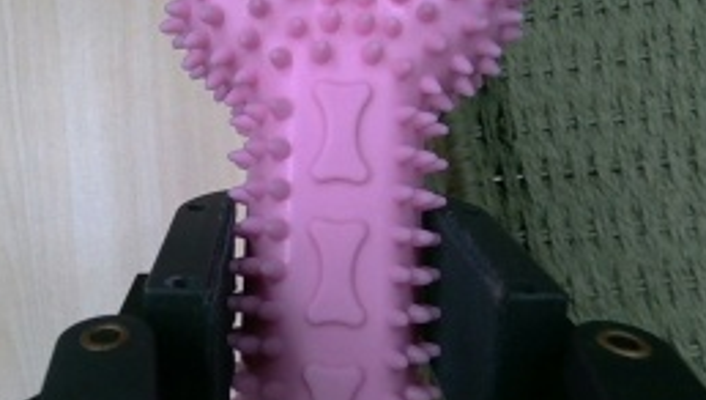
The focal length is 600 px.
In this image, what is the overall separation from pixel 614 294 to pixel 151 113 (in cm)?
21.2

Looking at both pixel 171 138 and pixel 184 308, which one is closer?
pixel 184 308

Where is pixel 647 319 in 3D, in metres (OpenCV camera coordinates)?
(0.117, 0.048, 0.259)

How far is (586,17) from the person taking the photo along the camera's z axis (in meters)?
0.28

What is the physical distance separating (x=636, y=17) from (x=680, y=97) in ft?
0.13

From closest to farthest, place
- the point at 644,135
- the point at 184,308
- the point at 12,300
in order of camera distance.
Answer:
the point at 184,308, the point at 12,300, the point at 644,135

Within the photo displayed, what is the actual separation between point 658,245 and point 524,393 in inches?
8.49

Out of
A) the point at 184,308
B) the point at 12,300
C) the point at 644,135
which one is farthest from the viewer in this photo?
the point at 644,135

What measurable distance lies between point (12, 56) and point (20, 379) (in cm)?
15.0

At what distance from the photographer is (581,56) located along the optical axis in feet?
0.91

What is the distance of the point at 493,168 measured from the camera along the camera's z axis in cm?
26.7

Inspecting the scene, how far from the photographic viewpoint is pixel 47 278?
247 mm

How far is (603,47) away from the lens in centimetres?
27.9

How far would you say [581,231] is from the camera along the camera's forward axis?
0.865 ft

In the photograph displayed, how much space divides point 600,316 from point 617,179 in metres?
0.06

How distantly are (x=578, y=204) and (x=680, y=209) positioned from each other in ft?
0.14

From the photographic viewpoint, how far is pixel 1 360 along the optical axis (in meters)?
0.24

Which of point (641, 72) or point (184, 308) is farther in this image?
point (641, 72)

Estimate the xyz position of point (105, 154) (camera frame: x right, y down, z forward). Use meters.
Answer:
(-0.113, -0.021, 0.258)

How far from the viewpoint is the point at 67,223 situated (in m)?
0.25

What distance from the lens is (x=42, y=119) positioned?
25.9cm

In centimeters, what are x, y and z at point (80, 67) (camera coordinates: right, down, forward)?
(-12.8, -6.3, 26.4)
